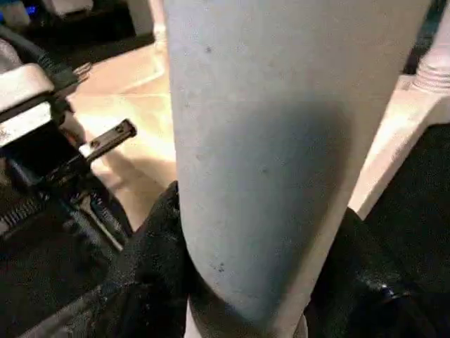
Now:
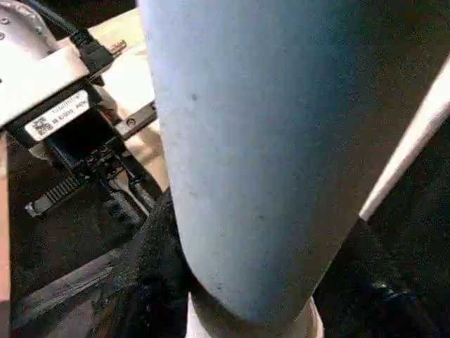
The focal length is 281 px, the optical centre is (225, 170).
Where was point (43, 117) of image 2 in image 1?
[4, 125]
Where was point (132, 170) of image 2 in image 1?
[95, 190]
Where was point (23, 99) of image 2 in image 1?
out of view
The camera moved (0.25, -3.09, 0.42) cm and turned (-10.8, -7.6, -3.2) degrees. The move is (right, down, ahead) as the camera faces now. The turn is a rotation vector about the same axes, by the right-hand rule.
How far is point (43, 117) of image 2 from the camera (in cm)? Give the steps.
In image 1: (4, 125)
Lens distortion: small
With the camera's turn undone = (4, 125) rotated by (10.8, 7.6, 3.2) degrees = (54, 64)
Shift in y = 64 − 117 = -53 px
Pixels from centre = 64 − 170 = -106 px
Depth = (focal length × move down − pixels from centre × move ahead) ÷ shift = (281 × (-3.09) − (-106) × 0.42) ÷ (-53) = (-868.29 − (-44.52)) ÷ (-53) = -823.77 ÷ (-53) = 15.5 cm
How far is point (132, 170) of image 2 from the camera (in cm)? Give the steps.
In image 1: (95, 190)
Lens distortion: small
With the camera's turn undone = (95, 190) rotated by (10.8, 7.6, 3.2) degrees = (138, 131)
Shift in y = 131 − 170 = -39 px
Pixels from centre = 131 − 170 = -39 px
Depth = (focal length × move down − pixels from centre × move ahead) ÷ shift = (281 × (-3.09) − (-39) × 0.42) ÷ (-39) = (-868.29 − (-16.38)) ÷ (-39) = -851.91 ÷ (-39) = 21.8 cm
